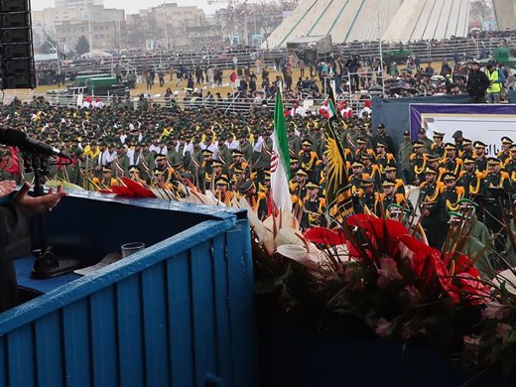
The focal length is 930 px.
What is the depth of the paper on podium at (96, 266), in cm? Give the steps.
Edge pixels: (77, 274), (119, 253)
Real span: about 15.4 cm
Apparent span = sqrt((119 - 77)^2 + (274 - 253)^2) = 47 px
Distance from the camera = focal length * real span / apparent span = 930 * 15.4 / 47 = 304.7 cm
